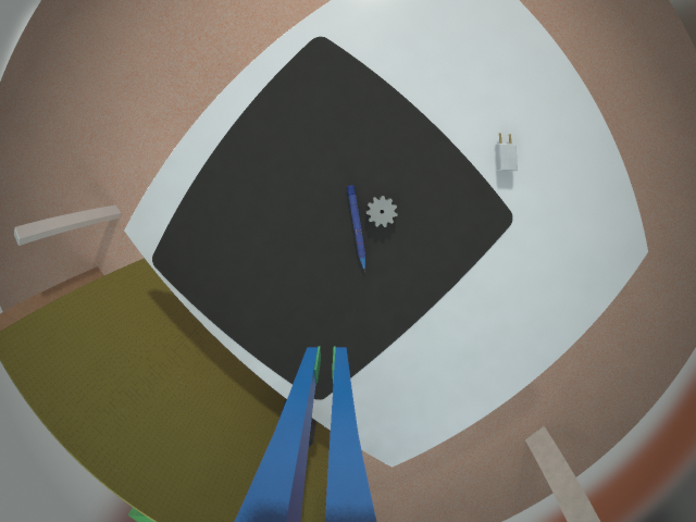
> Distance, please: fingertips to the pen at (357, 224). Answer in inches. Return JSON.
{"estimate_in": 11.0}
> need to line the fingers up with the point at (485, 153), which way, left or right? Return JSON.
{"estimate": "right"}
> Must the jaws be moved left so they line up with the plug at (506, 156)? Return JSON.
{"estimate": false}
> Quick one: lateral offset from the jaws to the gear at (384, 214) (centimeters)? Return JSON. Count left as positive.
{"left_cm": -6.6}
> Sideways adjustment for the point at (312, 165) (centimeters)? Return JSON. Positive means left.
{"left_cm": 3.8}
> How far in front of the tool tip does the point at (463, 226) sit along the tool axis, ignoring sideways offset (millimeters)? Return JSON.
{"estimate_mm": 279}
